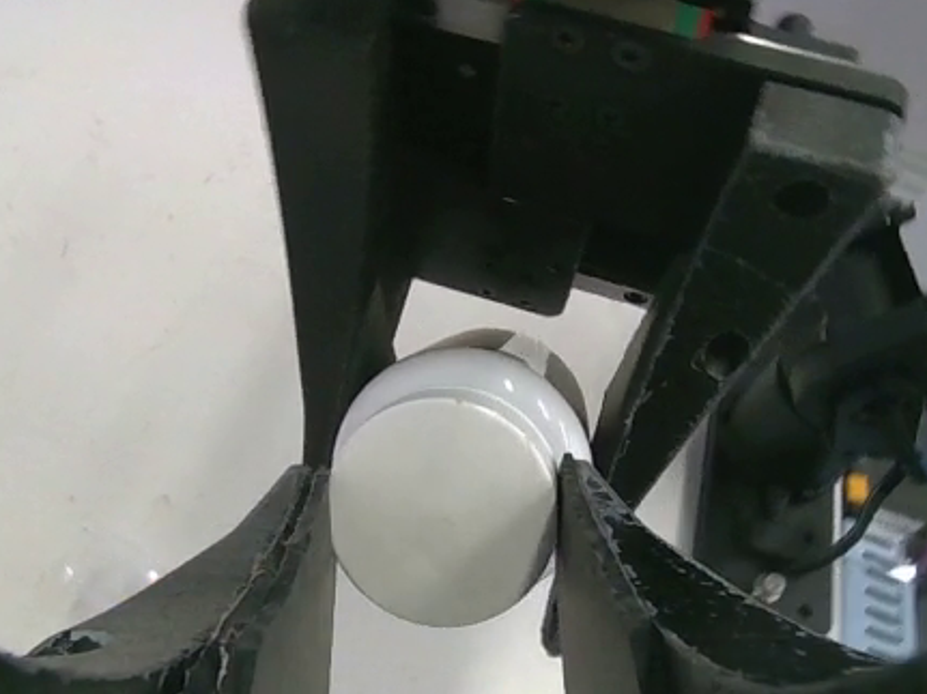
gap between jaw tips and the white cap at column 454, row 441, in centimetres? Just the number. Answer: 1.5
